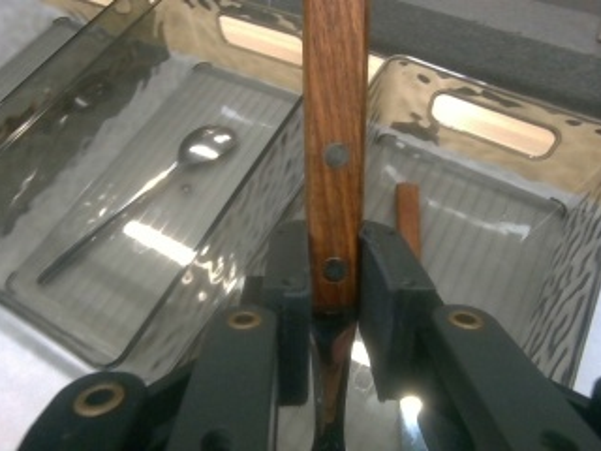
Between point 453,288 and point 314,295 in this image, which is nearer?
point 314,295

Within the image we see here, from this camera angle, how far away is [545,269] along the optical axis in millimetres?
278

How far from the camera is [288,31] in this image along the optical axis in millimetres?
315

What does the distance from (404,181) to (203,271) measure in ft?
0.566

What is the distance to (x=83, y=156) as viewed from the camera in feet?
1.039

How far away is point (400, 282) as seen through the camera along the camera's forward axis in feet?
0.242

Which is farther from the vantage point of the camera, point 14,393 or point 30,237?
point 30,237

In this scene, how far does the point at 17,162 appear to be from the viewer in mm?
265

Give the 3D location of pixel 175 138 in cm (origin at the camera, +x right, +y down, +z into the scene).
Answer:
(-10.7, -7.5, 34.7)

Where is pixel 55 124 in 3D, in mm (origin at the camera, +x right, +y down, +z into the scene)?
(-173, -71, 283)

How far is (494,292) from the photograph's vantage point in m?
0.272

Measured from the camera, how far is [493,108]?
0.270 meters

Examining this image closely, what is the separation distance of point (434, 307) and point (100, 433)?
5.6 cm

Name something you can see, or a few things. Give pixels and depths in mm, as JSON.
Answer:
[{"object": "spoon", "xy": [205, 143], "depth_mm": 339}, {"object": "wooden-handled fork", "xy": [333, 113], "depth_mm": 81}]

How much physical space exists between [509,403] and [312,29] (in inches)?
2.80

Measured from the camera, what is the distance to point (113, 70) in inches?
12.44

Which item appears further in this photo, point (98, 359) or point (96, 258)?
point (96, 258)

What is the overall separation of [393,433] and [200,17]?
1.121ft
